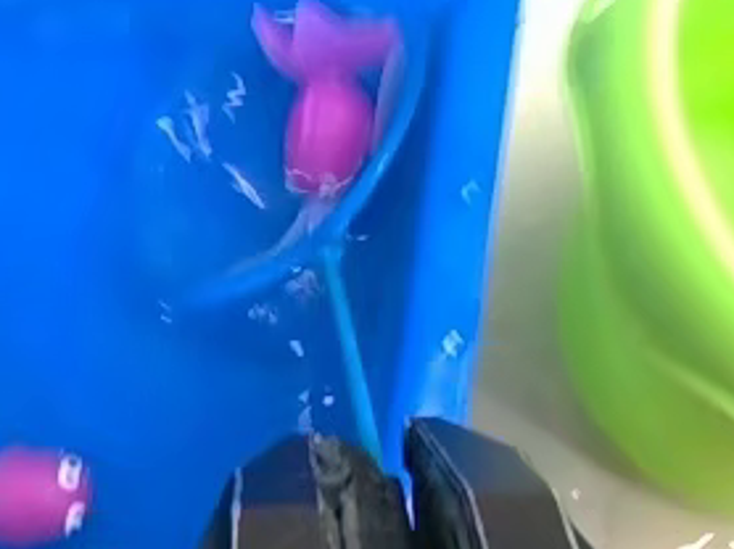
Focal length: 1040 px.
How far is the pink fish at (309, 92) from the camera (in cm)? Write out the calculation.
Actual size ≈ 3.4 cm
Edge pixels: (287, 185), (330, 11)
Apparent size = √((330 − 287)² + (185 − 11)²) = 179 px
Depth = focal length × actual size / apparent size = 1040 × 3.4 / 179 = 19.8 cm
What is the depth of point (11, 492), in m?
0.18
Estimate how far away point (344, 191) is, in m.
0.19
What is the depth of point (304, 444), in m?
0.09
